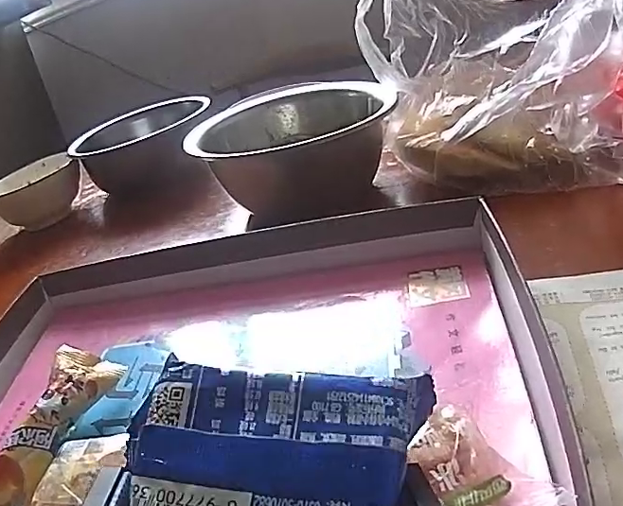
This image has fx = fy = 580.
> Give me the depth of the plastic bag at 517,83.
approx. 327 mm
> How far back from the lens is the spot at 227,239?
approx. 355 mm
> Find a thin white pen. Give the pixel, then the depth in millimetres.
not in view
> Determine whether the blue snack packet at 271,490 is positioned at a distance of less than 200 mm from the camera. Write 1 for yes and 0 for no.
1
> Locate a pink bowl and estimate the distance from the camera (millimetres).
not in this picture
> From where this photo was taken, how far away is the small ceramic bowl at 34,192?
approx. 553 mm
